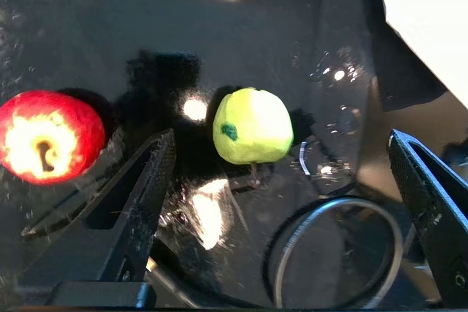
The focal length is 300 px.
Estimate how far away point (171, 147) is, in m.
0.117
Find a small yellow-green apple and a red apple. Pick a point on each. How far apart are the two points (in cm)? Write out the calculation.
Small yellow-green apple: pixel (253, 125), depth: about 11.8 cm
Red apple: pixel (47, 136), depth: about 10.1 cm
Offset across the image: about 7.0 cm
Depth offset = 11.8 - 10.1 = 1.7 cm
Total distance = sqrt(offset across the image^2 + depth offset^2) = sqrt(7.0^2 + 1.7^2) = 7.2 cm
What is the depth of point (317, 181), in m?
0.171
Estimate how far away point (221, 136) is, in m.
0.124
